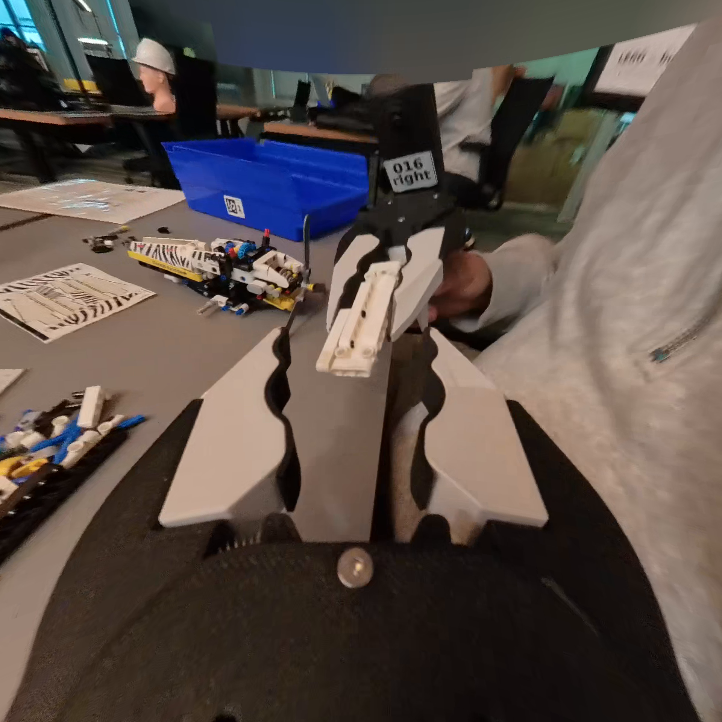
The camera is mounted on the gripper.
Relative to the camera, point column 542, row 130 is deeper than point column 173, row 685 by 147.4 inches.
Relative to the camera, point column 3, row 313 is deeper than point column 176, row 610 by 9.7 inches.
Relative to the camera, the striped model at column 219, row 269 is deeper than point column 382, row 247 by 2.8 inches.
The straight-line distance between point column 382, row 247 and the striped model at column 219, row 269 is 6.8 inches.
